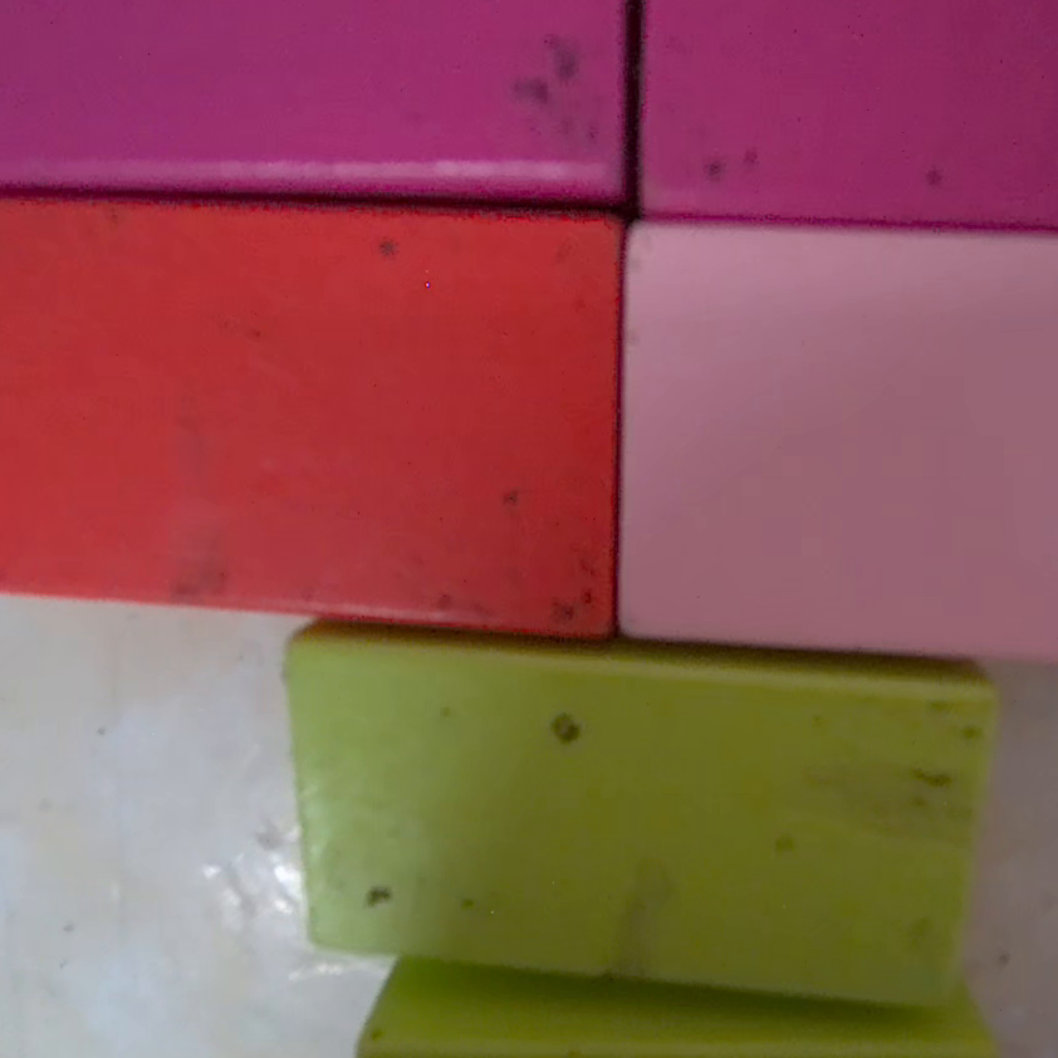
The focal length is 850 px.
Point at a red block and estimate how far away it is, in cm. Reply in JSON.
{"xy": [243, 407], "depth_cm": 6.7}
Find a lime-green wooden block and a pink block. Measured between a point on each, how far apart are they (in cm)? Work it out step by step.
Lime-green wooden block: at (703, 816), depth ~ 7.3 cm
Pink block: at (971, 444), depth ~ 6.3 cm
Difference in the image plane ~ 3.4 cm
Depth difference = 7.3 - 6.3 = 1.0 cm
Distance = sqrt(difference in the image plane**2 + depth difference**2) = sqrt(3.4**2 + 1.0**2) = 3.5 cm
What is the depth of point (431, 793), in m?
0.075
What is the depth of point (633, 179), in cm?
6.2
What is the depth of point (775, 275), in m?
0.061
